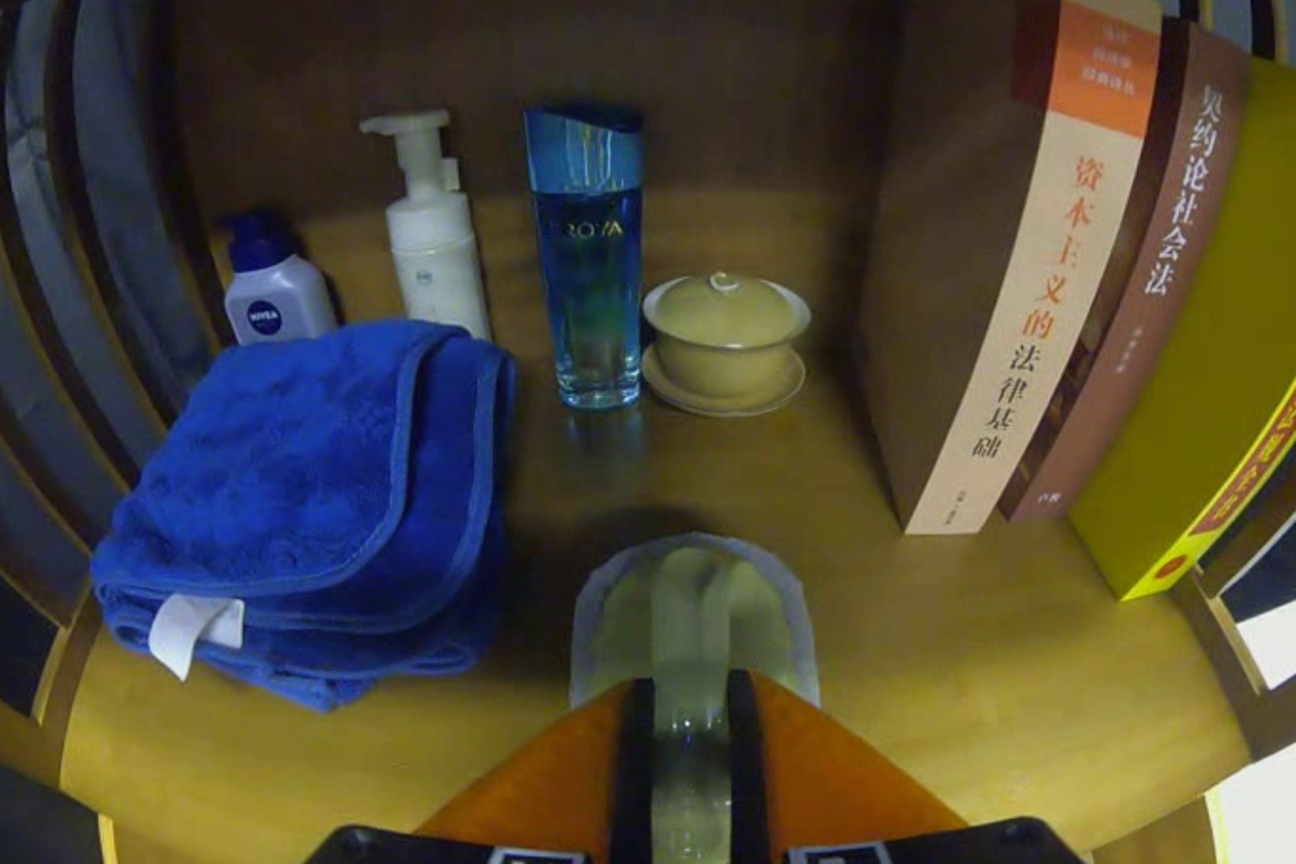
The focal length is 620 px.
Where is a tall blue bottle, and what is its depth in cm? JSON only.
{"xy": [584, 137], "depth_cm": 23.0}
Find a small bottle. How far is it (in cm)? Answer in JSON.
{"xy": [281, 307], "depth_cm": 29.2}
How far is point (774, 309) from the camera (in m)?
0.31
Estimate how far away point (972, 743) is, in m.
0.19
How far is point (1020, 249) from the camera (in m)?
0.17
